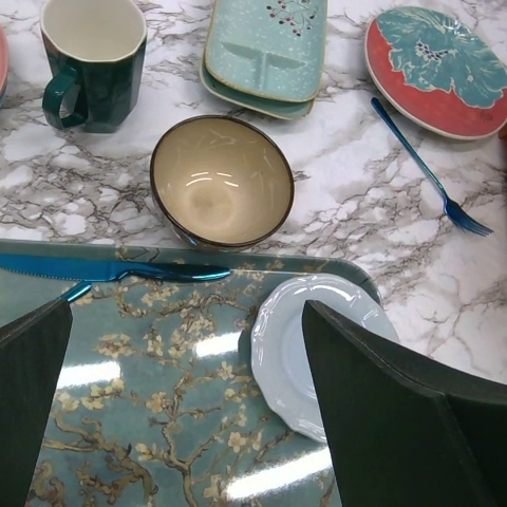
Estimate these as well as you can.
<question>To move the dark green mug away from the middle of the image, do I slide it right or left?</question>
<answer>Left</answer>
<question>If the wrist camera were remounted upside down, on which side of the gripper would the dark green mug show up in its photos, left or right?</question>
<answer>Right</answer>
